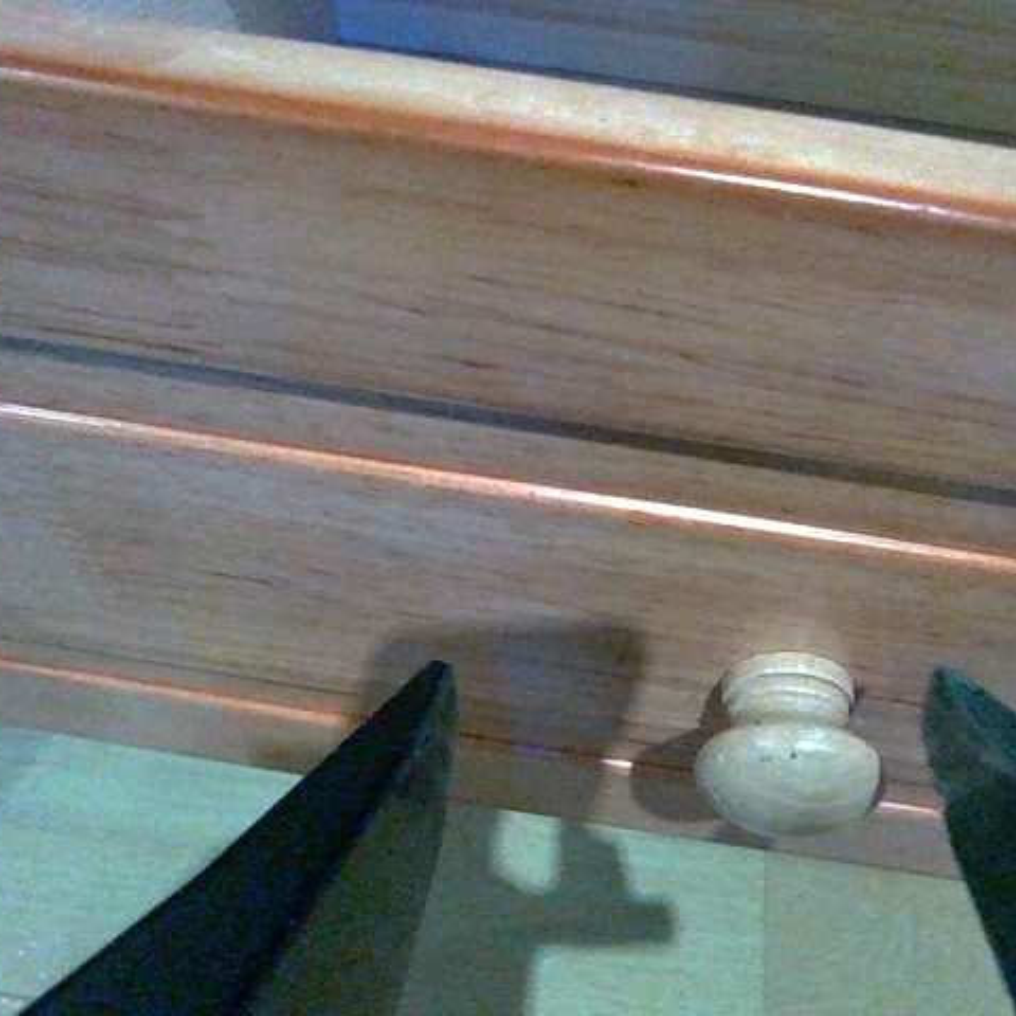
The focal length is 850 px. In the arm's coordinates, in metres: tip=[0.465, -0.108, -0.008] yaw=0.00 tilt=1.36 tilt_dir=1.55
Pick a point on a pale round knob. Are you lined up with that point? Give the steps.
Pale round knob: at (786, 746)
Spot straight below the gripper: (684, 697)
Offset right in the image: about 0.013 m
Offset up in the image: about -0.003 m
Image right, in the arm's axes = (cos(yaw), sin(yaw)) = (cos(0.00), sin(0.00)) = (1.000, 0.000)
Image up, in the arm's axes = (-sin(yaw), cos(yaw)) = (0.000, 1.000)
Move = offset right * image right + offset up * image up = 0.013 * (1.000, 0.000) + (-0.003) * (0.000, 1.000) = (0.013, -0.003) m
Goal = tip + move = (0.465, -0.108) + (0.013, -0.003) = (0.478, -0.111) m
Length of the move = sqrt(0.013^2 + (-0.003)^2) = 0.013 m
Lined up (within 0.02 m)? 0.013 < 0.02, so yes
